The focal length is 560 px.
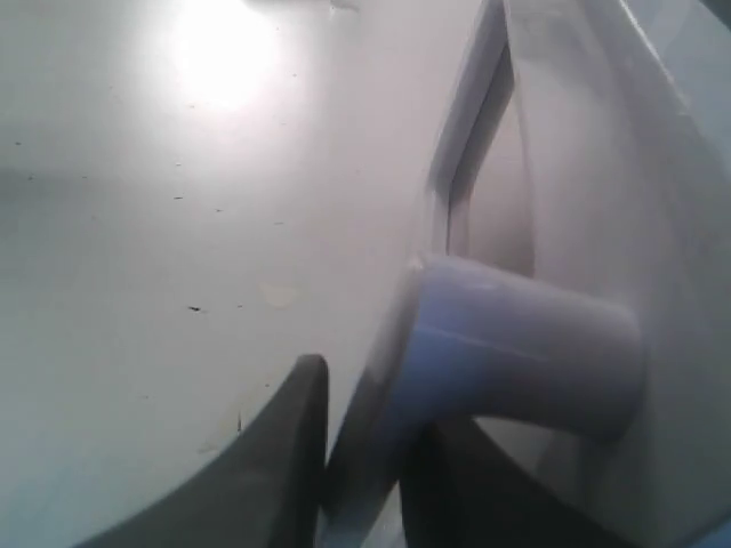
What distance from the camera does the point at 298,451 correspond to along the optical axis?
0.263 feet

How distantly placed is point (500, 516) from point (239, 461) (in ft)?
0.113

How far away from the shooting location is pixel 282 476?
0.073 m

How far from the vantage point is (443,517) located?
0.071 metres

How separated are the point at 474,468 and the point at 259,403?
23.8 cm

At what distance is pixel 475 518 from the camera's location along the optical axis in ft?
0.211

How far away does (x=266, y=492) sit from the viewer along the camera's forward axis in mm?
69

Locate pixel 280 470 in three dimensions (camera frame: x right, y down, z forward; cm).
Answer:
(-1.1, 2.9, 7.4)

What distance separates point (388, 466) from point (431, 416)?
0.68 inches

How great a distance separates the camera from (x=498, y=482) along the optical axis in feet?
0.241

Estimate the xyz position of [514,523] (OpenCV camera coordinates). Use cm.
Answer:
(1.7, 3.1, 6.4)

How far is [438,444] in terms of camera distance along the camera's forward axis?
0.083m

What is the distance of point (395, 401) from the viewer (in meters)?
0.091

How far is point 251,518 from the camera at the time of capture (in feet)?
0.204

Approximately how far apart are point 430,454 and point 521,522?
22 mm

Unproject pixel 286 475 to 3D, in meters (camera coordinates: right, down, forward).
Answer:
(-0.010, 0.029, 0.073)

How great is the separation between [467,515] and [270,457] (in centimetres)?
2.8
